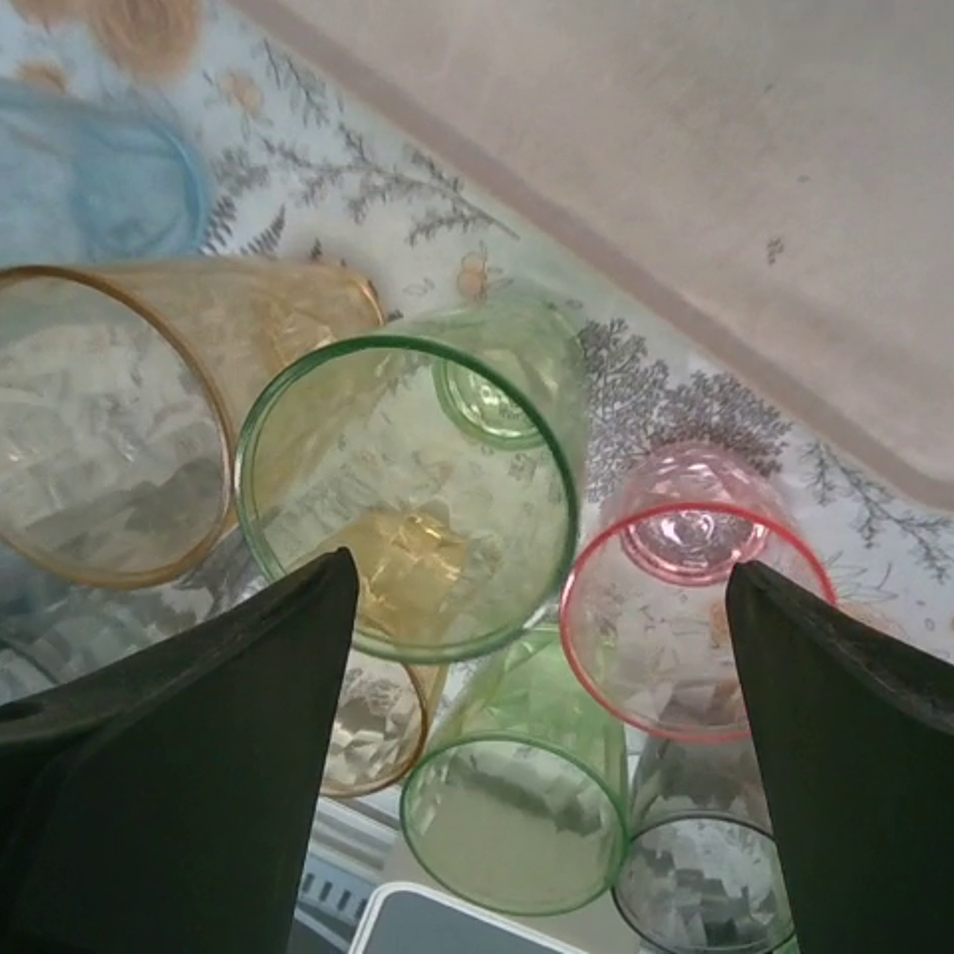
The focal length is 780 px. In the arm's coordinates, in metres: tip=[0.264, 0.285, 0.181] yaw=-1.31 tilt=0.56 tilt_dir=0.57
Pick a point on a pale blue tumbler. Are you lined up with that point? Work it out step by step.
Pale blue tumbler: at (24, 173)
Going straight down, the gripper lands at: (565, 515)
Error right in the image ≈ -0.154 m
Error up in the image ≈ 0.074 m
Image right, in the arm's axes = (cos(yaw), sin(yaw)) = (cos(-1.31), sin(-1.31)) = (0.258, -0.966)
Image up, in the arm's axes = (-sin(yaw), cos(yaw)) = (0.966, 0.258)
Move = error right × image right + error up × image up = -0.154 × (0.258, -0.966) + 0.074 × (0.966, 0.258) = (0.032, 0.168) m
Target = tip + move = (0.264, 0.285) + (0.032, 0.168) = (0.296, 0.453) m
Distance to move = √(0.032² + 0.168²) = 0.171 m
Lined up (within 0.02 m)? 0.171 ≥ 0.02, so no
